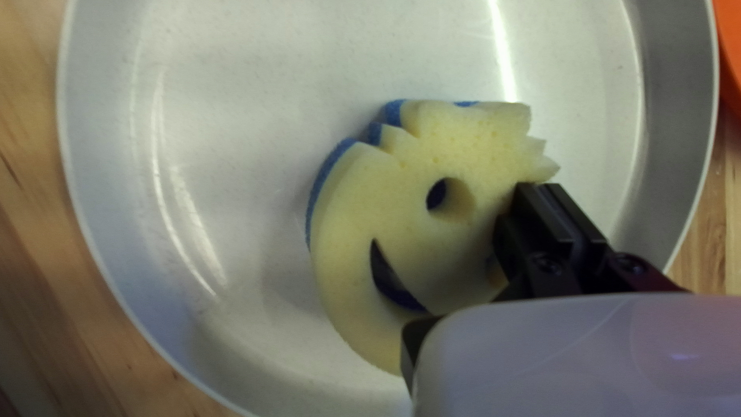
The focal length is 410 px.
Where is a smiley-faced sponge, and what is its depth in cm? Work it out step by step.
Position in the image: (363, 208)
Edge pixels: (323, 302), (530, 123)
Span in the image = sqrt((530 - 323)^2 + (302 - 123)^2) = 274 px
Actual span: about 9.4 cm
Depth = focal length * actual span / span in the image = 410 * 9.4 / 274 = 14.1 cm
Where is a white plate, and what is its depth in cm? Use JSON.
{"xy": [232, 155], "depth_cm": 15.7}
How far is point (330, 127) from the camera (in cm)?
16.3
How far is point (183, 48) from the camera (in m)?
0.144
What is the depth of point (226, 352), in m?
0.175
